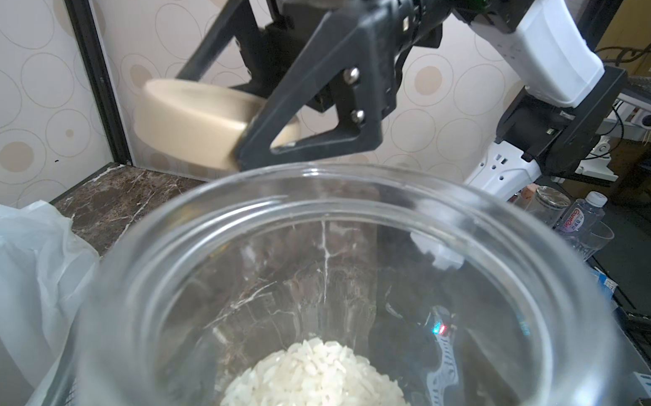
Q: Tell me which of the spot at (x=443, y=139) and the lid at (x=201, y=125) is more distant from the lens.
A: The spot at (x=443, y=139)
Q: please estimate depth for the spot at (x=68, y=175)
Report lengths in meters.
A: About 0.693 meters
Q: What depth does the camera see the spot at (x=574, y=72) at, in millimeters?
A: About 290 millimeters
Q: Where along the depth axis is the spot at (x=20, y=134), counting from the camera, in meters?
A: About 0.577 meters
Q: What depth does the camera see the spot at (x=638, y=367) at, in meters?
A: About 0.480 meters
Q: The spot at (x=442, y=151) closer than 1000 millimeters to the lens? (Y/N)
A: Y
